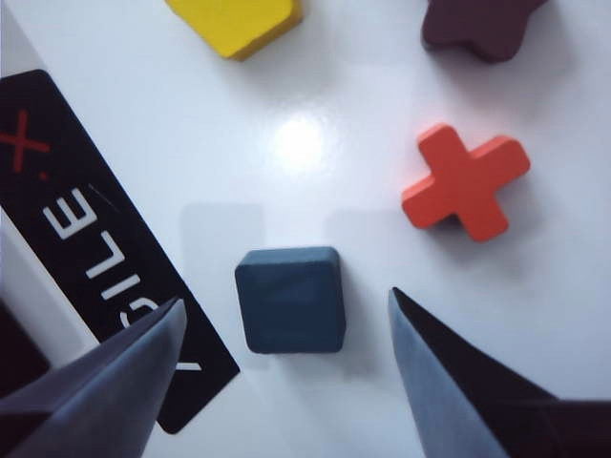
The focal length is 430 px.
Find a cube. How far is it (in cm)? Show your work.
Position in the image: (289, 288)
Edges: (287, 249), (293, 352)
Size in the image = √((293 − 287)² + (352 − 249)²) = 103 px
True size ≈ 3.3 cm
Depth = focal length × true size / size in the image = 430 × 3.3 / 103 = 13.8 cm
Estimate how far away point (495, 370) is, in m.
0.074
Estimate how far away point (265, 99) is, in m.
0.131
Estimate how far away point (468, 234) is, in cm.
13.4
